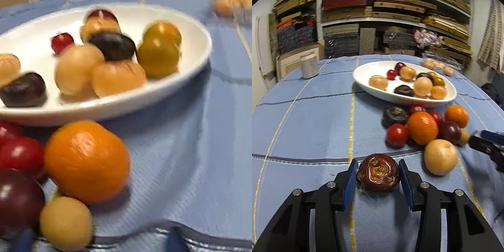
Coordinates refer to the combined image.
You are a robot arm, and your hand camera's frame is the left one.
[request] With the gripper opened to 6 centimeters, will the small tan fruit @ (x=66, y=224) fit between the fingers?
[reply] yes
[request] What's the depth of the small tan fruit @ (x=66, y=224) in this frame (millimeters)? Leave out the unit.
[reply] 135
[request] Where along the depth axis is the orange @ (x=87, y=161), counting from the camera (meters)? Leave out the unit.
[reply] 0.137
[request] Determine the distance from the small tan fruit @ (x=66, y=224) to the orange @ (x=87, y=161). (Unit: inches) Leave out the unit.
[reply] 1.3
